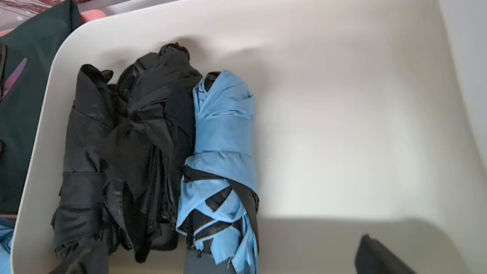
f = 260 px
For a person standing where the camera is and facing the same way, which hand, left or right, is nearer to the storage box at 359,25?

Right

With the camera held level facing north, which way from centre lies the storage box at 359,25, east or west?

East

